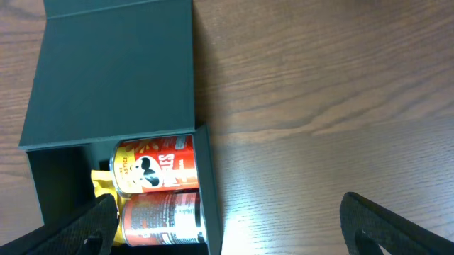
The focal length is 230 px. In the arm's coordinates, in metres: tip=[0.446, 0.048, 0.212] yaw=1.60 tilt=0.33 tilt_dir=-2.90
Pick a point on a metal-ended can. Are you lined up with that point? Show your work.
Metal-ended can: pixel (152, 162)
Where the gripper would land: (237, 134)
Offset right in the picture ≈ -0.093 m
Offset up in the picture ≈ -0.024 m
Picture right, in the arm's axes = (cos(yaw), sin(yaw)) = (cos(1.60), sin(1.60)) = (-0.029, 1.000)
Picture up, in the arm's axes = (-sin(yaw), cos(yaw)) = (-1.000, -0.029)
Move = offset right × picture right + offset up × picture up = -0.093 × (-0.029, 1.000) + (-0.024) × (-1.000, -0.029) = (0.027, -0.092) m
Goal = tip + move = (0.446, 0.048) + (0.027, -0.092) = (0.473, -0.044) m
Distance to move = √(0.027² + (-0.092)²) = 0.096 m
Lined up (within 0.02 m)? 0.096 ≥ 0.02, so no
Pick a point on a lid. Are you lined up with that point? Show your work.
Lid: pixel (112, 91)
Where the gripper would land: (237, 134)
Offset right in the picture ≈ -0.140 m
Offset up in the picture ≈ 0.055 m
Picture right, in the arm's axes = (cos(yaw), sin(yaw)) = (cos(1.60), sin(1.60)) = (-0.029, 1.000)
Picture up, in the arm's axes = (-sin(yaw), cos(yaw)) = (-1.000, -0.029)
Move = offset right × picture right + offset up × picture up = -0.140 × (-0.029, 1.000) + 0.055 × (-1.000, -0.029) = (-0.051, -0.142) m
Goal = tip + move = (0.446, 0.048) + (-0.051, -0.142) = (0.395, -0.094) m
Distance to move = √((-0.051)² + (-0.142)²) = 0.151 m
Lined up (within 0.02 m)? 0.151 ≥ 0.02, so no
